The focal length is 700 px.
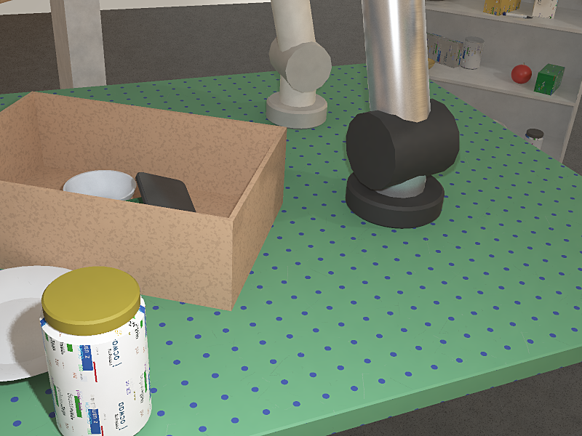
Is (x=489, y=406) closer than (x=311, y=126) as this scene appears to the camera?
No

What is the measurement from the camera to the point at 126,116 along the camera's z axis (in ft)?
3.278

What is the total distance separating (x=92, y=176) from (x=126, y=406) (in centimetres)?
47.1

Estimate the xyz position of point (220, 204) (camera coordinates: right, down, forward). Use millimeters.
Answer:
(-101, -19, 1002)

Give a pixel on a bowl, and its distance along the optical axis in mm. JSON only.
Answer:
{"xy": [102, 184], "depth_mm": 1005}

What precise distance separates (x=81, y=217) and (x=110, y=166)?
279 millimetres

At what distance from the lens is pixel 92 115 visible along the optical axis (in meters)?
1.011

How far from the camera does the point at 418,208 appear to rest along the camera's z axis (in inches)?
37.95

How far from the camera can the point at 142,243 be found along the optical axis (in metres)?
0.782

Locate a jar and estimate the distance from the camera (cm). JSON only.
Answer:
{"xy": [97, 352], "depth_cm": 56.6}

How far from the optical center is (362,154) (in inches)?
38.20

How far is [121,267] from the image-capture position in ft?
2.642

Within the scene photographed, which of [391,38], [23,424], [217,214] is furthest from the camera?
[217,214]

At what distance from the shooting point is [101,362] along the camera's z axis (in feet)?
1.879

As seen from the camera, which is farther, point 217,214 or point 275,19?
point 275,19

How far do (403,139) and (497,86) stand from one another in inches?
70.85

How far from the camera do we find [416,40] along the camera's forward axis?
91.1 cm

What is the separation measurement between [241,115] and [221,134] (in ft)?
1.038

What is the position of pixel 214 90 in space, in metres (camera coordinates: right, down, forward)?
(-0.152, -0.253, 1.390)
